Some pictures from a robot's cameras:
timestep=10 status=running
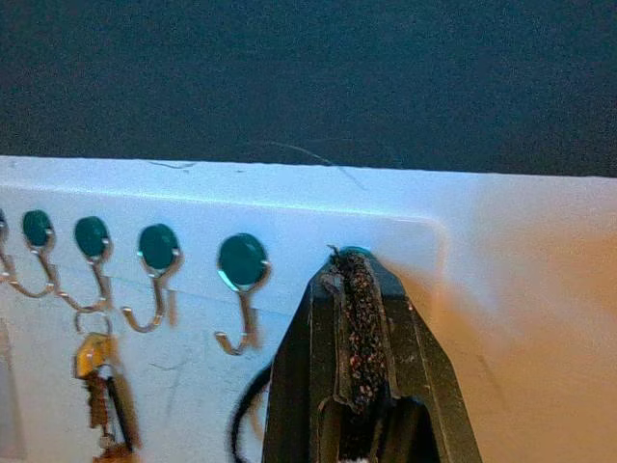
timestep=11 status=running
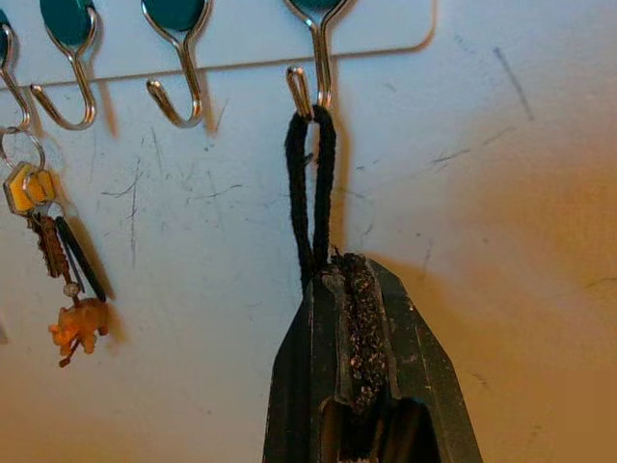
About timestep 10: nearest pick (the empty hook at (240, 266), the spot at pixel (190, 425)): the empty hook at (240, 266)
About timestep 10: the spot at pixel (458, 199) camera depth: 0.10 m
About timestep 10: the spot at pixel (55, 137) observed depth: 0.17 m
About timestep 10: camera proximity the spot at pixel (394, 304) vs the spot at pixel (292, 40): the spot at pixel (394, 304)
